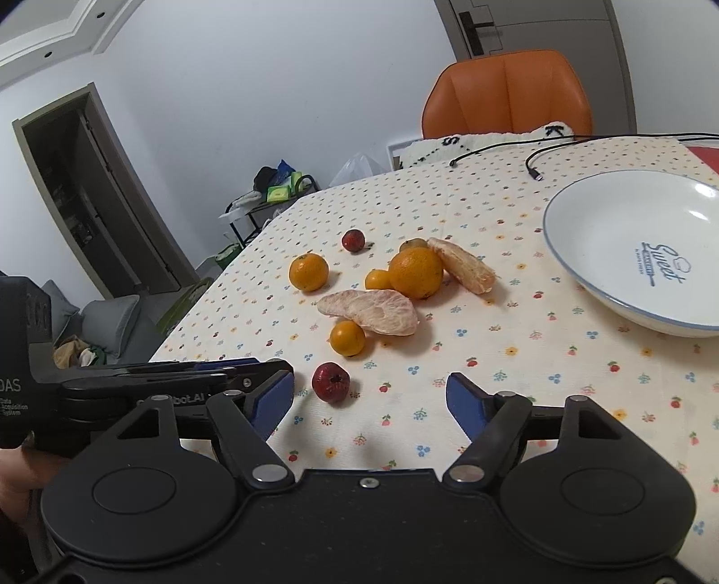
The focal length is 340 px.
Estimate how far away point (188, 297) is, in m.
2.470
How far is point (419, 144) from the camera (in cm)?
85.3
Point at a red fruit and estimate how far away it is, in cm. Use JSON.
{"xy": [331, 382], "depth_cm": 20.7}
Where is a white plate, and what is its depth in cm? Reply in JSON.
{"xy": [598, 270], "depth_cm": 20.7}
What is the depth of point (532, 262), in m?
0.251
